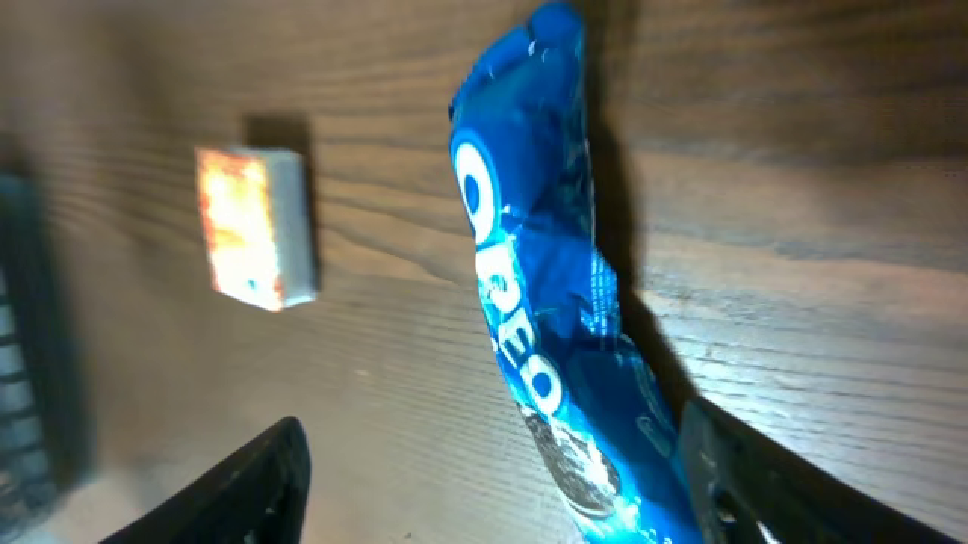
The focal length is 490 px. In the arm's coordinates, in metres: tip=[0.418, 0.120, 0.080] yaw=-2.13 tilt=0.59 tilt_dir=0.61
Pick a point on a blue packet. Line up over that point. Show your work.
Blue packet: at (580, 377)
Going straight down, the gripper lands at: (595, 346)
Error right in the picture ~ -0.002 m
Error up in the picture ~ -0.007 m
Picture right, in the arm's axes = (cos(yaw), sin(yaw)) = (cos(-2.13), sin(-2.13)) = (-0.531, -0.848)
Picture up, in the arm's axes = (-sin(yaw), cos(yaw)) = (0.848, -0.531)
Move = error right * picture right + error up * picture up = -0.002 * (-0.531, -0.848) + (-0.007) * (0.848, -0.531) = (-0.005, 0.005) m
Goal = tip + move = (0.418, 0.120) + (-0.005, 0.005) = (0.413, 0.125) m
Length of the move = sqrt((-0.005)**2 + 0.005**2) = 0.007 m
Lined up to begin with (within 0.02 m)? 0.007 < 0.02, so yes
